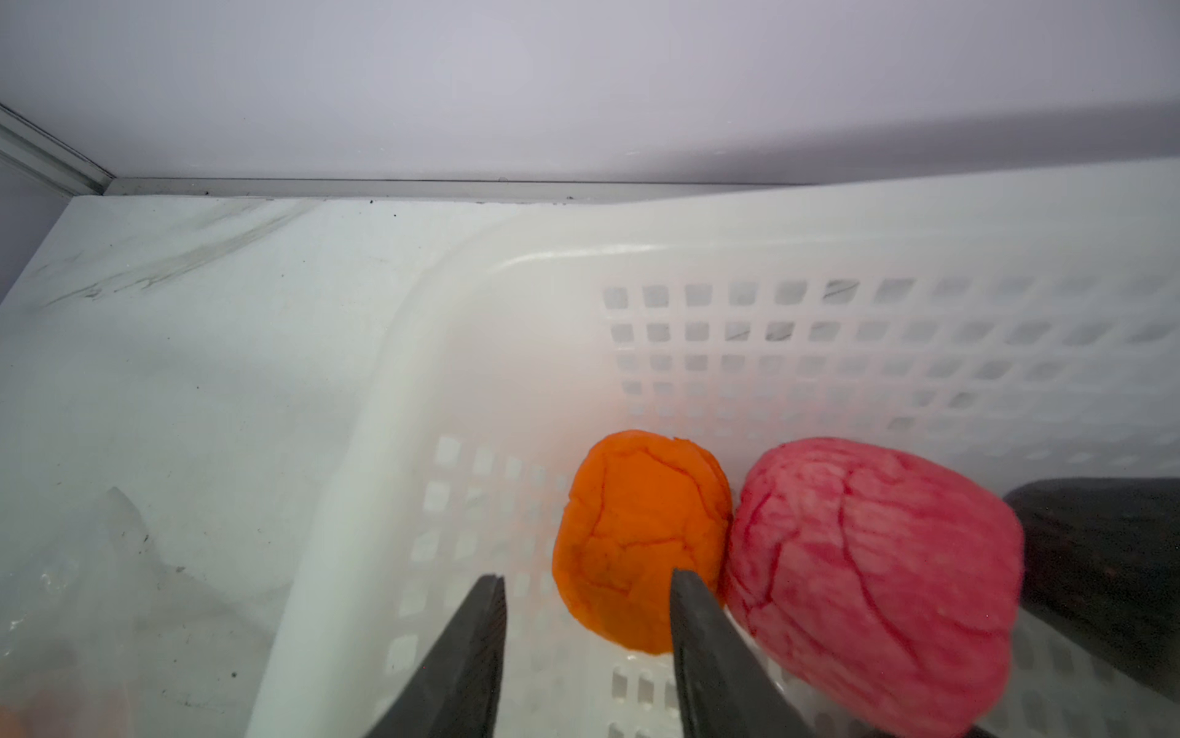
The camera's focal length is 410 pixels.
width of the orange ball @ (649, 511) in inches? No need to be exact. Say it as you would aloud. Two inches.
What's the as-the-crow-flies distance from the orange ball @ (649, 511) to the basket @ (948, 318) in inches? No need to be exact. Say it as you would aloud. Three inches.
